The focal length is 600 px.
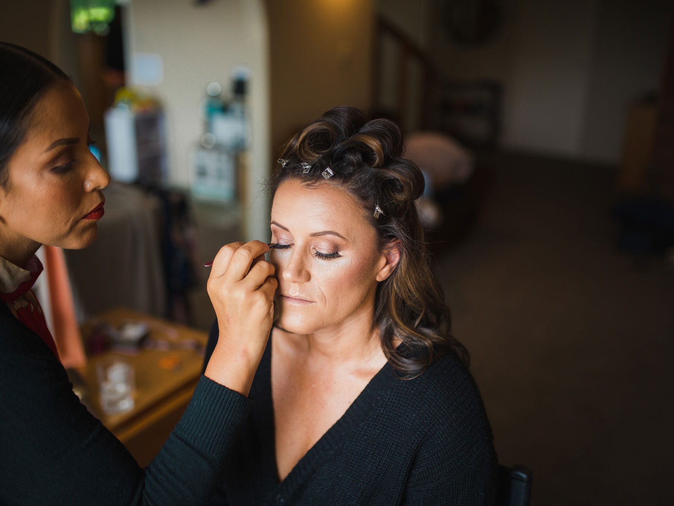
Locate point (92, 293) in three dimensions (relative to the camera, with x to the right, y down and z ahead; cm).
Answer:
(-114, 19, 277)

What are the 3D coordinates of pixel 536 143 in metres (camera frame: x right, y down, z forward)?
(3.13, -1.71, 9.36)

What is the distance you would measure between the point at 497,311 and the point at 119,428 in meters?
2.78

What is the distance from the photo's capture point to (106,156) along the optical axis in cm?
715

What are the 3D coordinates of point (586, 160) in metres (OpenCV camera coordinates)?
(3.65, -1.35, 8.74)

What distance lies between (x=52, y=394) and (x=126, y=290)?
230 centimetres

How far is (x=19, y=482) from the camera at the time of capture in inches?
27.6

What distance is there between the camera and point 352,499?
107 centimetres

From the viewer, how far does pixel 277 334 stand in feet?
4.24

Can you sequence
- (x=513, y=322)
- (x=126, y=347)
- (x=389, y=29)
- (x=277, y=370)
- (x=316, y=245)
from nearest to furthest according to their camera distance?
1. (x=316, y=245)
2. (x=277, y=370)
3. (x=126, y=347)
4. (x=513, y=322)
5. (x=389, y=29)

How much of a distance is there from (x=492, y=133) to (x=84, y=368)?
8734mm

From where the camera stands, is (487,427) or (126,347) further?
(126,347)

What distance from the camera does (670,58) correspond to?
19.6 ft

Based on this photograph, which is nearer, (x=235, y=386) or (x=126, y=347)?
(x=235, y=386)

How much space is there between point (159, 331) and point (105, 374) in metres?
0.32

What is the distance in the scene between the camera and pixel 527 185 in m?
7.24

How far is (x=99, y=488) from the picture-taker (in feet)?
2.35

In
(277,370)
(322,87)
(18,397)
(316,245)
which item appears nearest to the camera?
(18,397)

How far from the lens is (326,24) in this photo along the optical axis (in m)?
4.78

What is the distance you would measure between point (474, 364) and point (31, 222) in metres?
2.74

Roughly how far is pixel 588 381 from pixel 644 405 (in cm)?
28

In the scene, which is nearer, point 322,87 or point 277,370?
point 277,370

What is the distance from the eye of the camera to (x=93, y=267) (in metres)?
2.72
